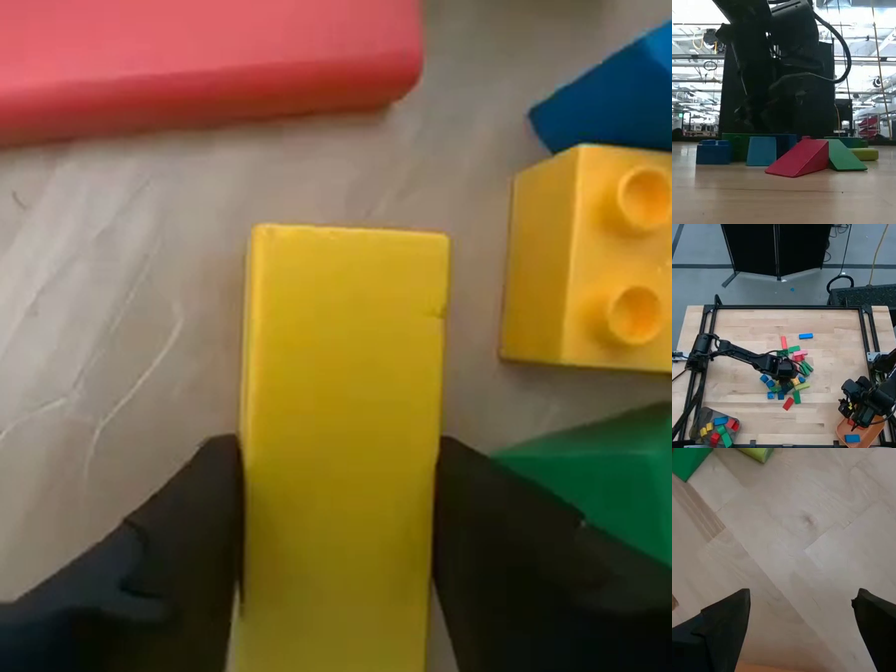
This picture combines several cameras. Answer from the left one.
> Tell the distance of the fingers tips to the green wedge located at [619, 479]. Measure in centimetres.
4.6 centimetres
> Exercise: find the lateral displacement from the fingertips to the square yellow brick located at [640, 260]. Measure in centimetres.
right: 4.6 centimetres
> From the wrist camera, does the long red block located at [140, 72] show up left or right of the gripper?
left
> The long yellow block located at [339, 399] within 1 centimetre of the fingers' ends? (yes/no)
no
